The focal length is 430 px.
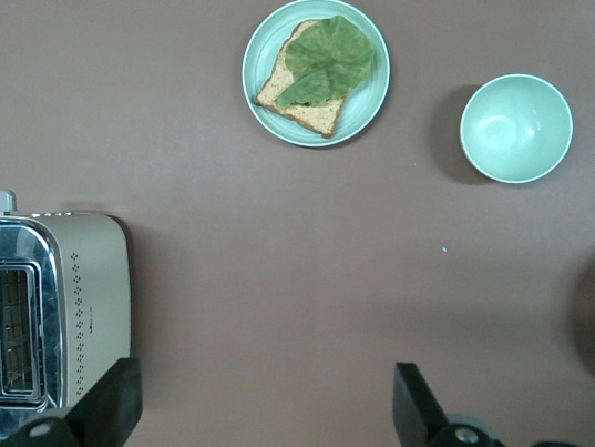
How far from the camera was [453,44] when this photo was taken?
0.573m

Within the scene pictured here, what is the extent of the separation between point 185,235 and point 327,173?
222 mm

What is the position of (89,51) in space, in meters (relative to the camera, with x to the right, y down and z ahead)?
(-0.301, -0.248, 0.614)

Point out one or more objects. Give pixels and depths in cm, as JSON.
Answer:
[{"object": "leaf", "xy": [316, 71], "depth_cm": 55.8}, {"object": "toaster", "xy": [37, 318], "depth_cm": 47.0}, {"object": "green bowl", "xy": [515, 128], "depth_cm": 55.7}]

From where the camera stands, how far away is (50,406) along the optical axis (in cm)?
47.8

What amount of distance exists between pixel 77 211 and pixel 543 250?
2.174ft

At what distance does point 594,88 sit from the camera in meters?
0.562

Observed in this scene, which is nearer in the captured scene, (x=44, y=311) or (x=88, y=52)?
(x=44, y=311)

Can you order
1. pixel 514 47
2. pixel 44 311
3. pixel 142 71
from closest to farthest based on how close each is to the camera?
pixel 44 311 < pixel 514 47 < pixel 142 71

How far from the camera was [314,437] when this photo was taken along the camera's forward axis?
617mm

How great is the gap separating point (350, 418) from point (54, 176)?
1.825ft

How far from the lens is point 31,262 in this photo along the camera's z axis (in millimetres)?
465

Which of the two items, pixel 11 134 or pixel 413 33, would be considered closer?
pixel 413 33

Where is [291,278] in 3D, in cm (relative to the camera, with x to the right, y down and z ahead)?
(-0.8, 7.8, 60.9)

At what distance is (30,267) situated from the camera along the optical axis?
1.521 ft

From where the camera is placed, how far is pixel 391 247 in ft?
1.953

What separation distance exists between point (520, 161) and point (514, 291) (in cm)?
17.6

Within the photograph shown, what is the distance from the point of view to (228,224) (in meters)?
0.613
